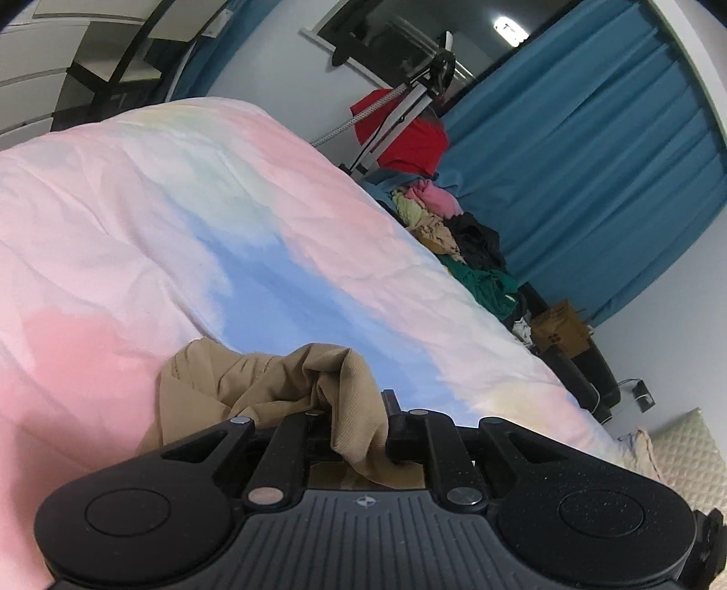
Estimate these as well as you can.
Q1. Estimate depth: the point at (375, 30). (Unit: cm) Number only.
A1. 134.0

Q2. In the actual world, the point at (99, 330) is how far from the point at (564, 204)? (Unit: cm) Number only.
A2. 195.7

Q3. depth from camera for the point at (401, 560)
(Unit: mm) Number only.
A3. 43

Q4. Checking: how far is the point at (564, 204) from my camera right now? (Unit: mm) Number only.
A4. 1540

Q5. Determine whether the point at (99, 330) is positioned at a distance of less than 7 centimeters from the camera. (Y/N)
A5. N

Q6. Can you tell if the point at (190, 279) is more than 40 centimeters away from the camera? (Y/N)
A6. N

